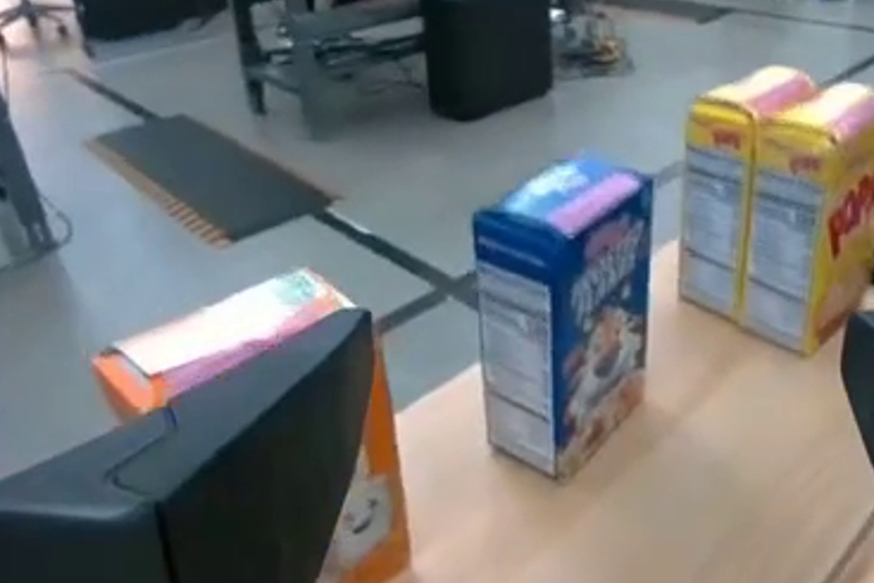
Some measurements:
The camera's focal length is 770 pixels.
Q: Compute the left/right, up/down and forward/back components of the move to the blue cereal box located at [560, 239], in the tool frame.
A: left: 0.6 cm, down: 4.9 cm and forward: 16.4 cm
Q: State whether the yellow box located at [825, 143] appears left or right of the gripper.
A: right
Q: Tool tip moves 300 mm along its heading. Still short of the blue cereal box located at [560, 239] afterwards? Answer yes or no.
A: no
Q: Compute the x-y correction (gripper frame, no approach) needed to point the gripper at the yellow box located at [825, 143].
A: right: 11.7 cm and down: 3.6 cm
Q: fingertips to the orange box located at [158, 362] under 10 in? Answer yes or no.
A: yes
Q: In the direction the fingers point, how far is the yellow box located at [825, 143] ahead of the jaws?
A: approximately 24.9 cm
